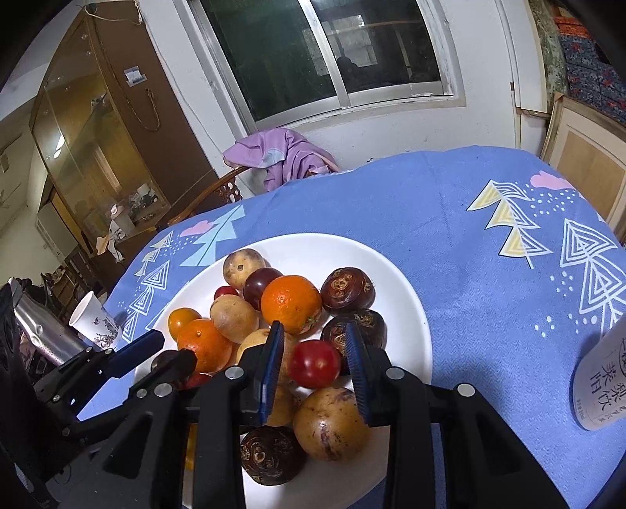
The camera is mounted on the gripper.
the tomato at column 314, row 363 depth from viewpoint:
12 cm
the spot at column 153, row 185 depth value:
91 cm
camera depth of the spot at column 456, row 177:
27 cm
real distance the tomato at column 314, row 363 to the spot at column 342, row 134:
115 cm
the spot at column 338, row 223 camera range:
28 cm
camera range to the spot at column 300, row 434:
11 cm
